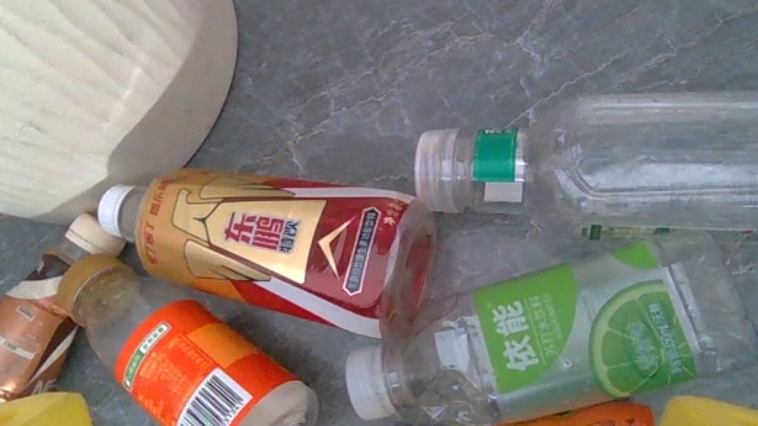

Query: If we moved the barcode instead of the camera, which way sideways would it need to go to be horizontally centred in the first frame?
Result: right
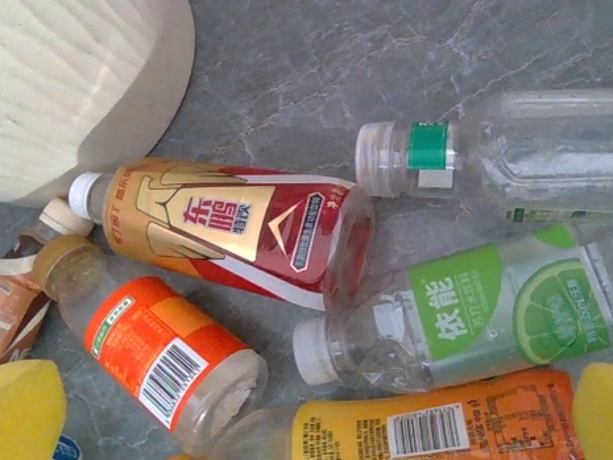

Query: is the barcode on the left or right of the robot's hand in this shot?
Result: left
